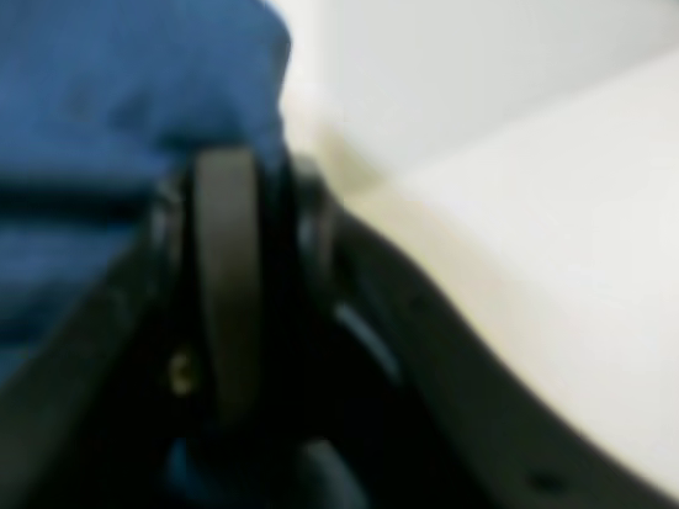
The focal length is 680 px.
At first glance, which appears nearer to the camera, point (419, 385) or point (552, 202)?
point (419, 385)

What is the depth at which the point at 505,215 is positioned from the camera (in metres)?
0.21

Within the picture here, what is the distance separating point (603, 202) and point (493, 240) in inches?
1.57

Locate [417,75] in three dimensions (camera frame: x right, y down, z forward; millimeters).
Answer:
(24, -58, 224)

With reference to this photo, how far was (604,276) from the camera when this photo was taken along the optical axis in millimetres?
211

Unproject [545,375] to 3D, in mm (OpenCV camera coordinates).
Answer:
(56, 34, 196)

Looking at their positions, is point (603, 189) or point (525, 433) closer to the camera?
point (525, 433)

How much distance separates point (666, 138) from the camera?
0.23 metres

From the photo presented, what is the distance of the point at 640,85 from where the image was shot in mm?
240

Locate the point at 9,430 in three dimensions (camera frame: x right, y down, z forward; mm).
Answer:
(-31, 17, 61)

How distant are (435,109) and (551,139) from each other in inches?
1.51

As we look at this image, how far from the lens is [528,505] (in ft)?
0.18

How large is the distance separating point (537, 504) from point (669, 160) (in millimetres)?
203

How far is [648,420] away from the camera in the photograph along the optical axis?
197 millimetres

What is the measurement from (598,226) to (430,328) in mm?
154

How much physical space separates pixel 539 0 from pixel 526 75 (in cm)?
3.3

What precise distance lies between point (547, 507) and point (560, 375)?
0.15 meters

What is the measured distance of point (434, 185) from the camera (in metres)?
0.21

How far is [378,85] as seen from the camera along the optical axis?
22.0cm

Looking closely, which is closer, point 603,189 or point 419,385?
point 419,385

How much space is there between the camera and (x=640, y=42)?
0.810 feet
